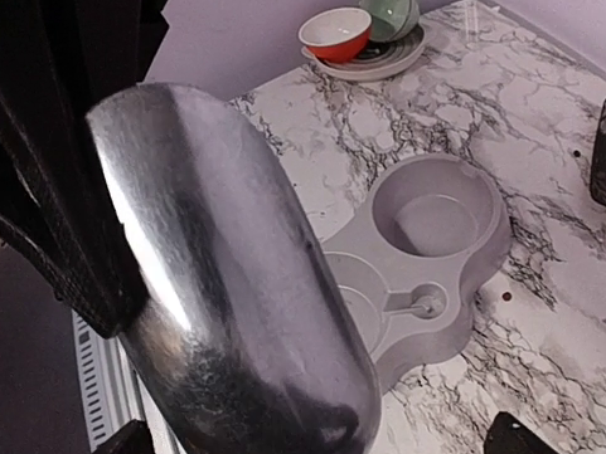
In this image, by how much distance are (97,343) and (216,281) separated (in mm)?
496

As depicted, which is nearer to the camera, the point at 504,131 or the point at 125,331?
the point at 125,331

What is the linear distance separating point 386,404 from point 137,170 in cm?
35.1

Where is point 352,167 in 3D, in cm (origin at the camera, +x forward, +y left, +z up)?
(54.1, -6.2, 7.4)

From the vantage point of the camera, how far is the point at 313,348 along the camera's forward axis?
3.53 inches

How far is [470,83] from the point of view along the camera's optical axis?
575mm

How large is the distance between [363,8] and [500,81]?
10.51 inches

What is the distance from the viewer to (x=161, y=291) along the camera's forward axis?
0.08 meters

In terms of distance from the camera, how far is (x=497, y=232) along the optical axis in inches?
15.07

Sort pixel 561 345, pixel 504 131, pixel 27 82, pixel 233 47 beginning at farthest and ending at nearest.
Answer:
pixel 233 47, pixel 504 131, pixel 561 345, pixel 27 82

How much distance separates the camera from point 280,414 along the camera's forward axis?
0.09m

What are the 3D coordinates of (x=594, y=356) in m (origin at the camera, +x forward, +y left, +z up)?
(0.329, -0.269, -0.121)

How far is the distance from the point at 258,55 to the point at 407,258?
0.49 m

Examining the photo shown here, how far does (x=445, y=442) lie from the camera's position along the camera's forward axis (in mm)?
332

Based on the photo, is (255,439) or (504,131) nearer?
(255,439)

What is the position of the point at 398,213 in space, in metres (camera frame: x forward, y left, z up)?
(0.475, -0.106, 0.015)

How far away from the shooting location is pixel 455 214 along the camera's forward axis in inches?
17.94

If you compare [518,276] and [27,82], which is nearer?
[27,82]

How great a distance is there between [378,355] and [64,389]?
39.8 centimetres

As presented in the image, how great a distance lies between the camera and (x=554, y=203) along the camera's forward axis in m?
0.43

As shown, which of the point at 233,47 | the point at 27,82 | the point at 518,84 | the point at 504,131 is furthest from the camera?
the point at 233,47

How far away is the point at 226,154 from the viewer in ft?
0.29

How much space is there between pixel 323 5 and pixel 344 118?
0.25 m
